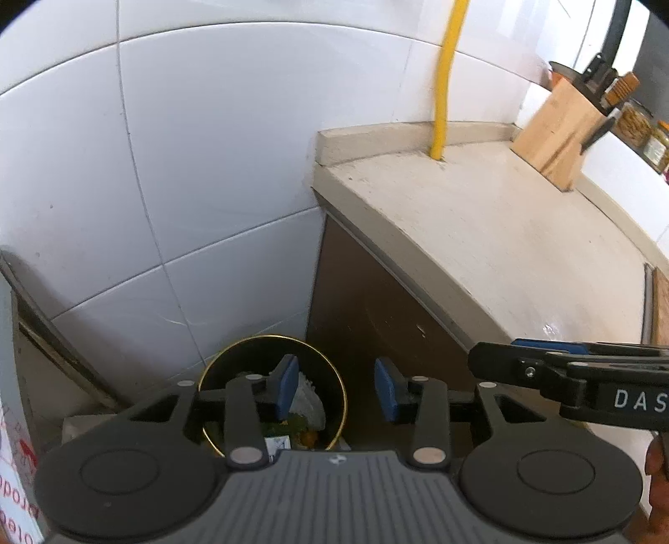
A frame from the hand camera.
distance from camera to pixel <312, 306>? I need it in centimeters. 59.7
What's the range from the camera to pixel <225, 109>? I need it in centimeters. 24.2
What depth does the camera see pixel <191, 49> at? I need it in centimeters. 17.6
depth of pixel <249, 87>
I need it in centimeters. 23.8
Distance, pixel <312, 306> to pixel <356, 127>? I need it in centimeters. 34.7
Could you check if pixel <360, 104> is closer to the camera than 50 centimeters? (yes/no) Yes.
